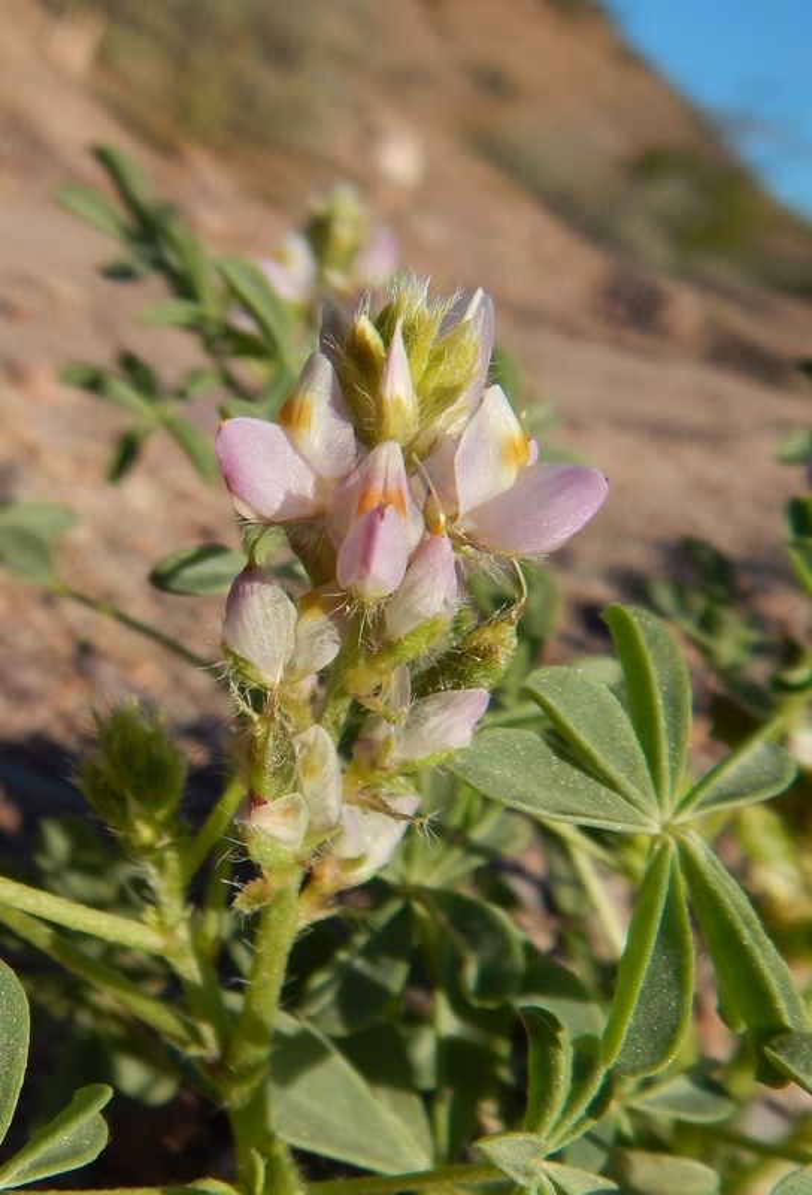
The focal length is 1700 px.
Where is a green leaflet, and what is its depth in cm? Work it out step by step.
Location: (654, 974)
Opposite edges: (639, 1073), (672, 843)
Size in the image = √((672 − 639)² + (1073 − 843)²) = 232 px
Actual size ≈ 1.9 cm
Distance from the camera = focal length × actual size / size in the image = 1700 × 1.9 / 232 = 13.9 cm
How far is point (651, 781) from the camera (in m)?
0.148
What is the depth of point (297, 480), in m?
0.133
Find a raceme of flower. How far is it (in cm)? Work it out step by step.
Location: (378, 569)
Opposite edges: (315, 883), (436, 300)
Size in the image = √((436 − 315)² + (883 − 300)²) = 595 px
Actual size ≈ 4.7 cm
Distance from the camera = focal length × actual size / size in the image = 1700 × 4.7 / 595 = 13.4 cm
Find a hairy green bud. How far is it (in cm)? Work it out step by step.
Location: (135, 774)
Opposite edges: (126, 704), (144, 847)
Size in the image = √((144 − 126)² + (847 − 704)²) = 144 px
Actual size ≈ 1.2 cm
Distance from the camera = focal length × actual size / size in the image = 1700 × 1.2 / 144 = 14.2 cm
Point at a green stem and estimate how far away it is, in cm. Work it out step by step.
Location: (187, 949)
Opposite edges: (157, 852), (221, 1055)
Size in the image = √((221 − 157)² + (1055 − 852)²) = 213 px
Actual size ≈ 1.8 cm
Distance from the camera = focal length × actual size / size in the image = 1700 × 1.8 / 213 = 14.4 cm
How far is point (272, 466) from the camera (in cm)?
13.2
